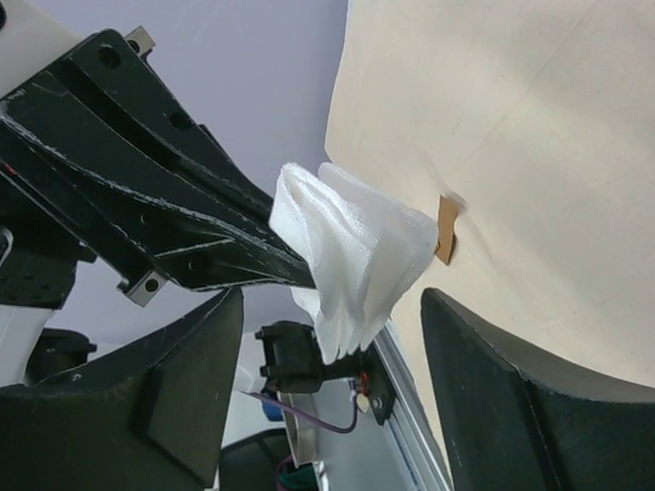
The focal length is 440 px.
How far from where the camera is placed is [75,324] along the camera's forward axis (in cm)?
77.8

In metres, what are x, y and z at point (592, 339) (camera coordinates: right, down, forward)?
(0.146, 0.052, 0.235)

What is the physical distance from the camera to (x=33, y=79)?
14.7cm

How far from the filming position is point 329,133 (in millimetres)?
674

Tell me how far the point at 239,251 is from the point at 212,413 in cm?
6.7

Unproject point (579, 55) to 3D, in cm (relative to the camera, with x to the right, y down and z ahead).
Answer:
(13.5, -10.2, 22.8)

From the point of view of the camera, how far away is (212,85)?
2.101 ft

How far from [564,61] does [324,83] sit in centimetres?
48.6

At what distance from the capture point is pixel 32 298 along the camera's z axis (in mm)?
288

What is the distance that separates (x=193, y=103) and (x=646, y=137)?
590 millimetres

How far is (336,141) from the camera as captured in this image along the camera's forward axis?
0.647m

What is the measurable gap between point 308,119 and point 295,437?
623 mm

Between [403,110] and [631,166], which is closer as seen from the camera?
[631,166]

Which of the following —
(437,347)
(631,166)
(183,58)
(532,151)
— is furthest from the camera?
(183,58)

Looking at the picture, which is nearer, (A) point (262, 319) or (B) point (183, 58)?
(B) point (183, 58)

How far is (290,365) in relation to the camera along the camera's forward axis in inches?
21.18

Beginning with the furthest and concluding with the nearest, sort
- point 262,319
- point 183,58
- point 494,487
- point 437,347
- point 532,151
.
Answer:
point 262,319 > point 183,58 > point 532,151 > point 437,347 > point 494,487

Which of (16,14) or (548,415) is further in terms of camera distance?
(16,14)

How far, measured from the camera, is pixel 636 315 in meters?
0.209

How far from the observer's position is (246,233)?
5.98 inches

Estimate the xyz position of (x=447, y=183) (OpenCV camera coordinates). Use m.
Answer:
(0.102, -0.053, 0.368)

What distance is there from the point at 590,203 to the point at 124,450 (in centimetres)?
24.3

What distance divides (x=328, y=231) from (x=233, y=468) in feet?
7.285
